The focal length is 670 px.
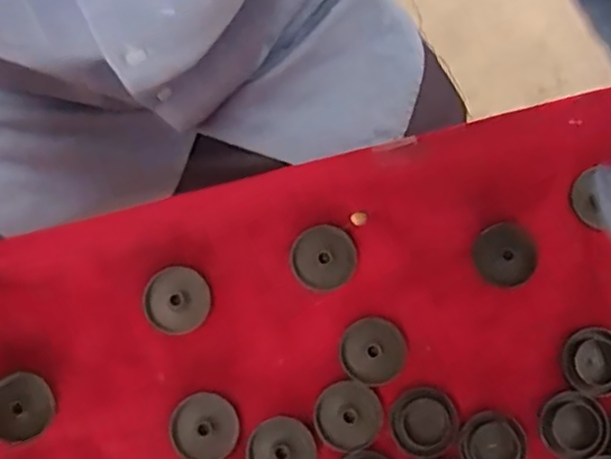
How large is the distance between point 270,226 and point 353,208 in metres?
0.045

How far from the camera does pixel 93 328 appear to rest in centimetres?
34.1

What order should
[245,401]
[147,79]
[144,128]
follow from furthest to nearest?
[144,128] > [147,79] > [245,401]

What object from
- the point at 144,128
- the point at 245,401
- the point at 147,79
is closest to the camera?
the point at 245,401

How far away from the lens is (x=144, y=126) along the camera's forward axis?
513 millimetres

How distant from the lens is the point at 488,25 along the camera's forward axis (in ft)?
3.668

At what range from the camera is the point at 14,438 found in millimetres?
326

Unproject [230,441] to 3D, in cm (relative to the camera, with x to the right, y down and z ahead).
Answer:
(-3.6, 10.3, 32.7)

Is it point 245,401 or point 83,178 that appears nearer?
point 245,401

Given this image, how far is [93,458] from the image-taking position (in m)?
0.329

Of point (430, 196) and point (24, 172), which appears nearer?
point (430, 196)

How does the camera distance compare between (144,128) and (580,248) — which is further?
(144,128)

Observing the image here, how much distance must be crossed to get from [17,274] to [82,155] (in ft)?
0.623

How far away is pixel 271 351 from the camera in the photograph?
1.105ft

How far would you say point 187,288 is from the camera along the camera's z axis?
13.37 inches

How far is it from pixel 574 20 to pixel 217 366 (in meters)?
1.057

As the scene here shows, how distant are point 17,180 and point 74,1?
0.242 m

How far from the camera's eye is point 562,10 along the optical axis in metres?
1.186

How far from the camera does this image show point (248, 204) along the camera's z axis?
34.6 cm

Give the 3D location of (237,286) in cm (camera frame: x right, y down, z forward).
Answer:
(-3.4, 2.9, 34.1)

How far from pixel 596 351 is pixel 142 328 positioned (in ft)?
0.752

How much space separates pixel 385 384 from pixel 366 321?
0.032 m

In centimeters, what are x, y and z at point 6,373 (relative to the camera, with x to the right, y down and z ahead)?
(-15.0, 7.2, 33.7)
